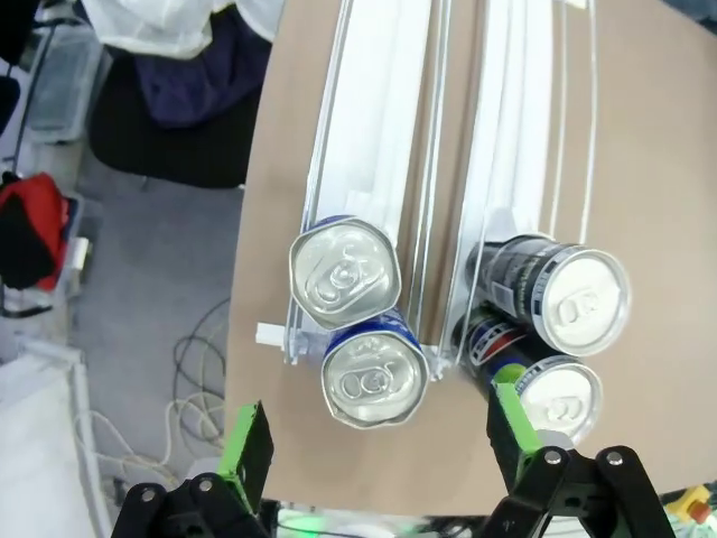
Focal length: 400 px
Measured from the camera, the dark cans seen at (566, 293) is 18.2 centimeters away.
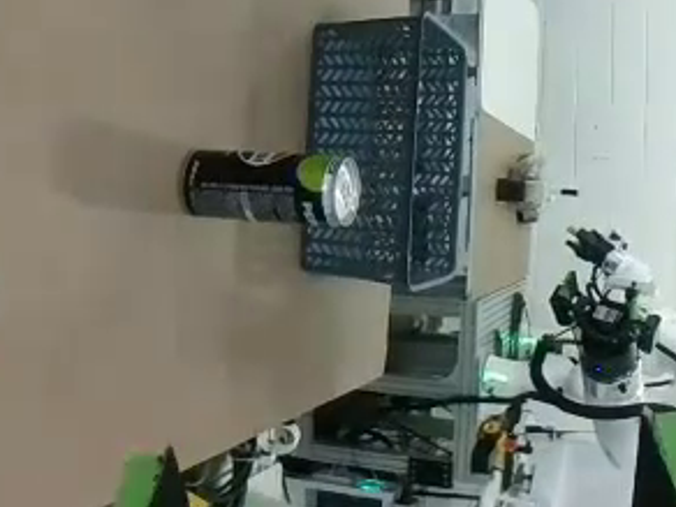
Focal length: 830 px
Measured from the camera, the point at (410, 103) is 85.8 centimeters away.
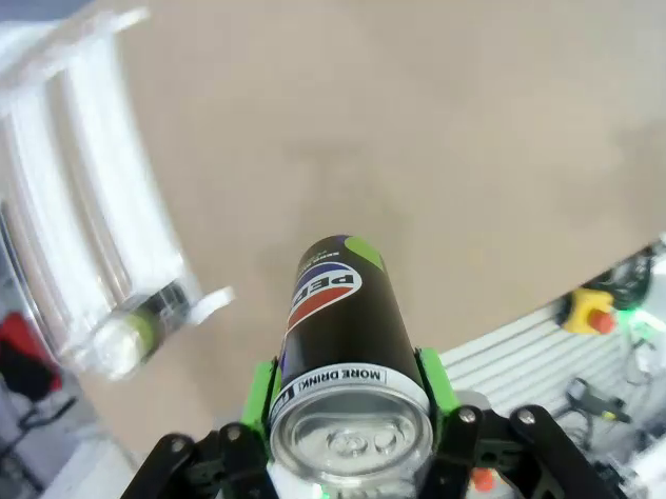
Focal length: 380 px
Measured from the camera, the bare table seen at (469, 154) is 40.4 centimeters away.
